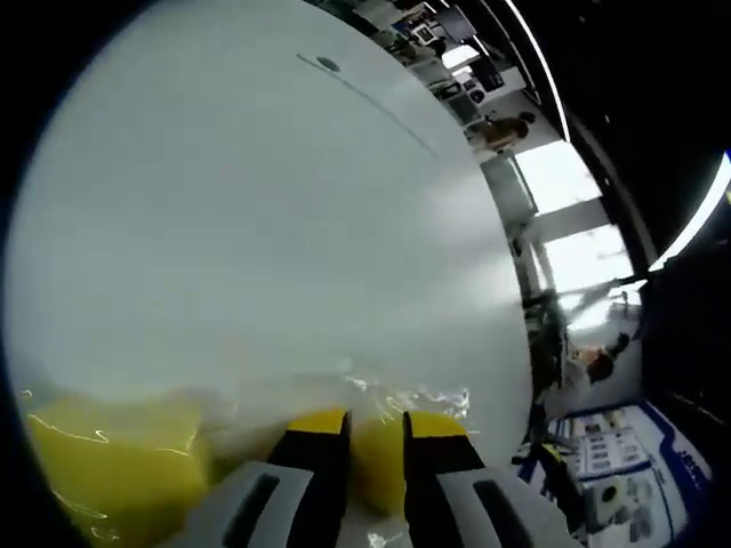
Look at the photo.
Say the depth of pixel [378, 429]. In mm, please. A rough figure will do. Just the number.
142
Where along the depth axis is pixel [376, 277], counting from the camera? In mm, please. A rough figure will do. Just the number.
176
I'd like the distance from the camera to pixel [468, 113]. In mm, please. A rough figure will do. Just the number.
2030
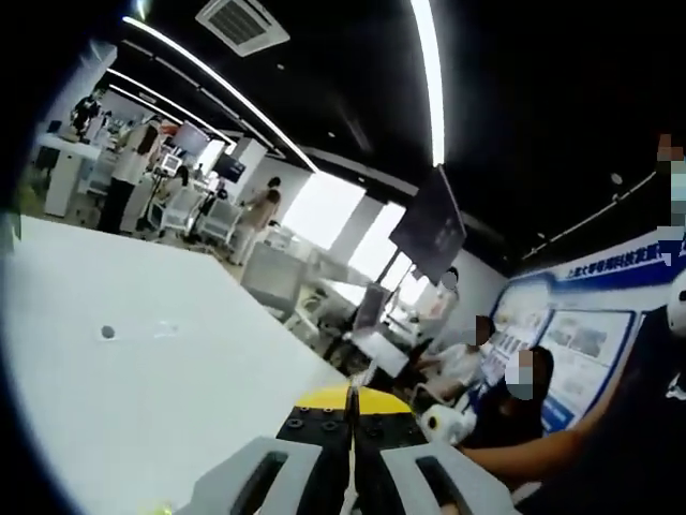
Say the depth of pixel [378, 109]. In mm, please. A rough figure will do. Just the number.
2326
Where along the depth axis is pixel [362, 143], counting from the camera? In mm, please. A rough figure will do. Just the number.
3219
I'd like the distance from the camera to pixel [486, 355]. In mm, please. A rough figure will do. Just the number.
2789
